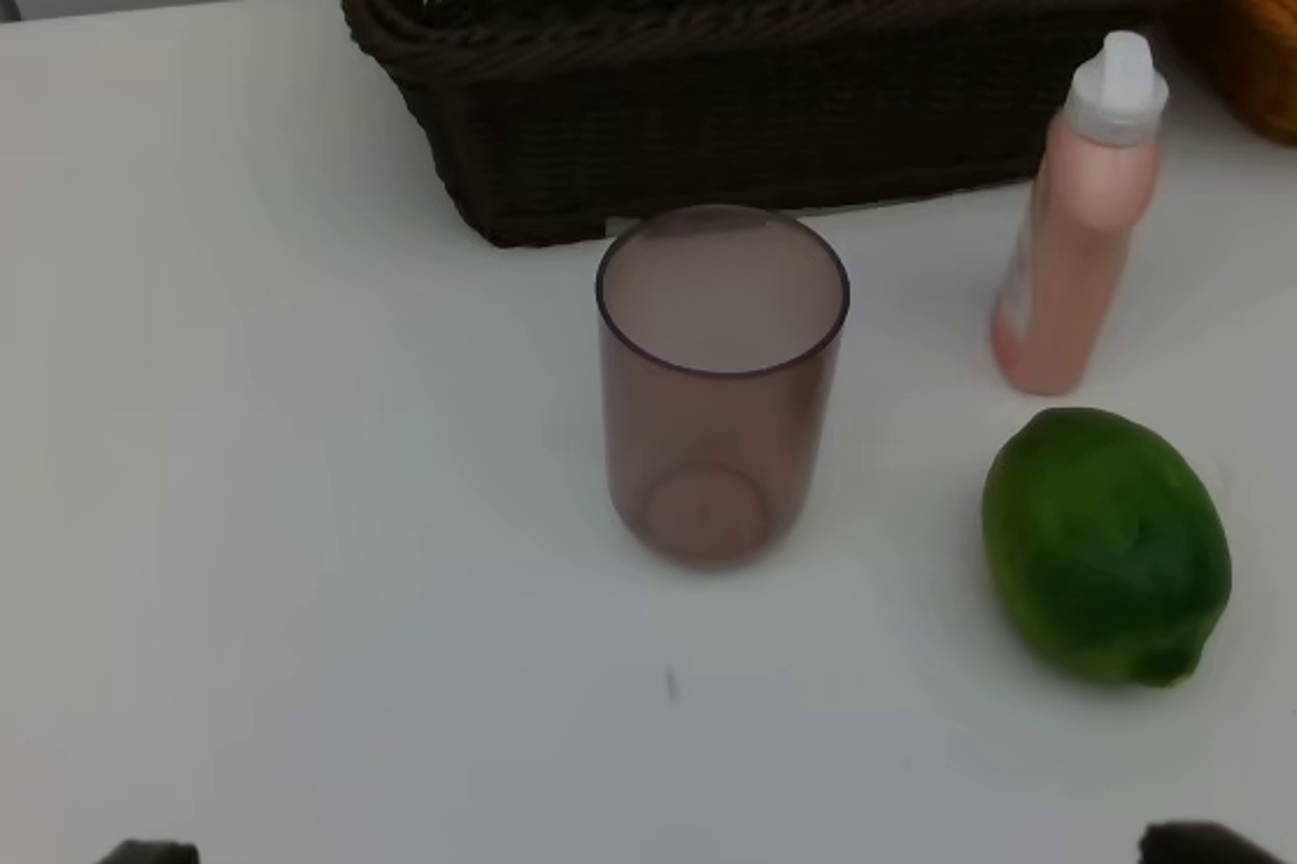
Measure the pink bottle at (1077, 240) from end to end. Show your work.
True span ≈ 12.8 cm
Endpoints: (1031, 393), (1139, 36)
Span in pixels = √((1139 − 1031)² + (393 − 36)²) = 373 px
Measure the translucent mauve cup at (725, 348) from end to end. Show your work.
True span ≈ 11.2 cm
Endpoints: (718, 208), (738, 559)
Span in pixels = √((738 − 718)² + (559 − 208)²) = 352 px
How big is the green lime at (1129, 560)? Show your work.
True span ≈ 7.5 cm
Endpoints: (986, 489), (1223, 607)
Span in pixels = √((1223 − 986)² + (607 − 489)²) = 265 px
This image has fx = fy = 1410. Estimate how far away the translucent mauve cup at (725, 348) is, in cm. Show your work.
Depth = focal length × true span ÷ span in pixels = 1410 × 11.2 ÷ 352 = 44.9 cm
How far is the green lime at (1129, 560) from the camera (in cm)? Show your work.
Depth = focal length × true span ÷ span in pixels = 1410 × 7.5 ÷ 265 = 39.9 cm
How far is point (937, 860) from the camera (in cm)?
40.0
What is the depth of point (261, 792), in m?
0.41
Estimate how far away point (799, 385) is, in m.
0.40
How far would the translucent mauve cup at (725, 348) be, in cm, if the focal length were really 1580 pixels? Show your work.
Depth = focal length × true span ÷ span in pixels = 1580 × 11.2 ÷ 352 = 50.3 cm
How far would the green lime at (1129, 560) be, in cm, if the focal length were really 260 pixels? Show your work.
Depth = focal length × true span ÷ span in pixels = 260 × 7.5 ÷ 265 = 7.4 cm
